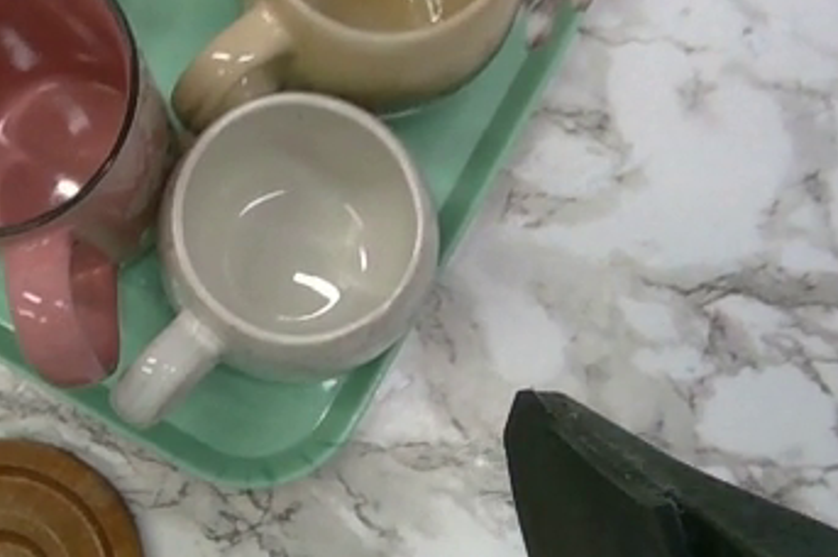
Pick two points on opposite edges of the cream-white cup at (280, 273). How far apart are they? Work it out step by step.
Actual span ~ 8.3 cm
Edge pixels: (158, 240), (415, 311)
Apparent span = sqrt((415 - 158)**2 + (311 - 240)**2) = 267 px
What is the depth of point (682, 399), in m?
0.374
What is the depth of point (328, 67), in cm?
31.3
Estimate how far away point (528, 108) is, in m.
0.370
